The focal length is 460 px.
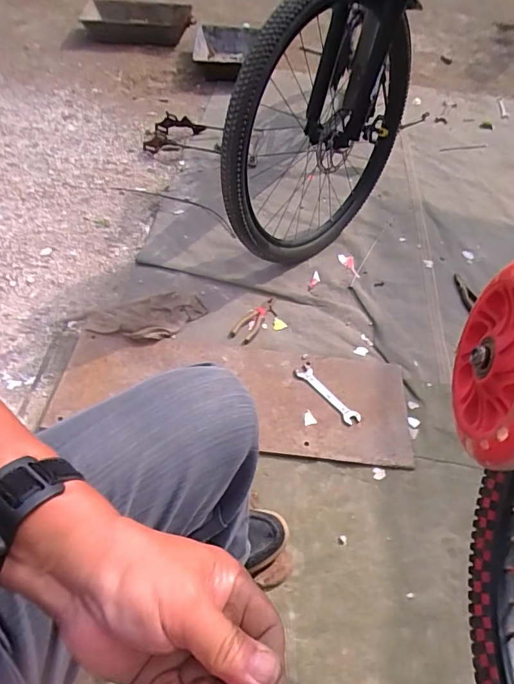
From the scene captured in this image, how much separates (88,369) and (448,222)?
111.6cm

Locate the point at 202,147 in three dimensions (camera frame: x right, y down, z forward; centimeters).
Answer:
(-19.4, -69.3, 164.7)

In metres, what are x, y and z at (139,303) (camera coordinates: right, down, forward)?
(-0.291, -0.095, 1.147)

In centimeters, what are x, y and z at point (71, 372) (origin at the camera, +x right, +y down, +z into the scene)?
(-40.6, 6.7, 101.2)

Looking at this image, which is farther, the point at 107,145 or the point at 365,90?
the point at 107,145

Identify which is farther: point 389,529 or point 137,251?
point 137,251

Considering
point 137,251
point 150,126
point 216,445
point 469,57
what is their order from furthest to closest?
point 469,57
point 150,126
point 137,251
point 216,445

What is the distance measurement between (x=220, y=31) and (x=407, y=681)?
2.622 metres

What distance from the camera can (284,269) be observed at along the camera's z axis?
1.250 m

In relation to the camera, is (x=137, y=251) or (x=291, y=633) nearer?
(x=291, y=633)

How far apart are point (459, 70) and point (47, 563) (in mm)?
2368

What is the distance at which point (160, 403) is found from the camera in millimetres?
407

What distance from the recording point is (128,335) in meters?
1.054

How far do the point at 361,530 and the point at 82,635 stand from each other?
2.253 feet

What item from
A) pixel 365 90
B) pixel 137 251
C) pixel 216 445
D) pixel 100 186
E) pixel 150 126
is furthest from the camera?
pixel 150 126

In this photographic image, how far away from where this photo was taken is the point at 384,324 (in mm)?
1146

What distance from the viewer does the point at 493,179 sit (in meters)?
1.495

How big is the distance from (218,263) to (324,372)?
1.459ft

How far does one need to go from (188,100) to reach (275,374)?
4.872ft

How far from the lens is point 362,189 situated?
1.265 m

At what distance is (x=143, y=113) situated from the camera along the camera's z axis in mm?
1917

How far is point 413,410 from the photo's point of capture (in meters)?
0.996

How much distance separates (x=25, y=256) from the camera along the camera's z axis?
1.261 meters
